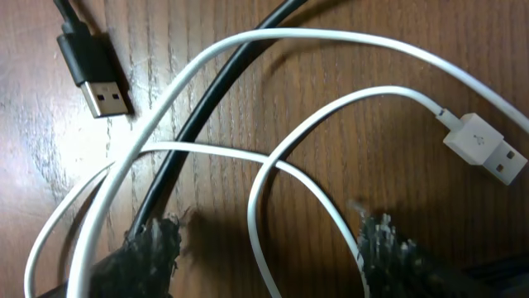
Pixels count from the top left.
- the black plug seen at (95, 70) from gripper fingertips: 8.6 cm
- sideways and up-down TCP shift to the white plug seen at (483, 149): Right by 7.9 cm, up by 3.1 cm
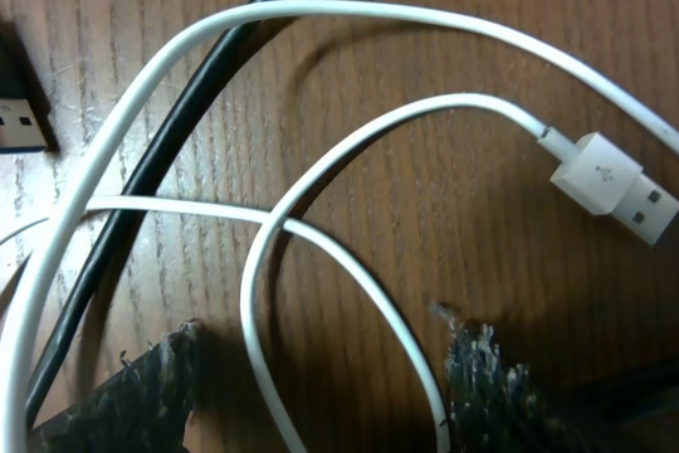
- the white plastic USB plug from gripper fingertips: 8.0 cm
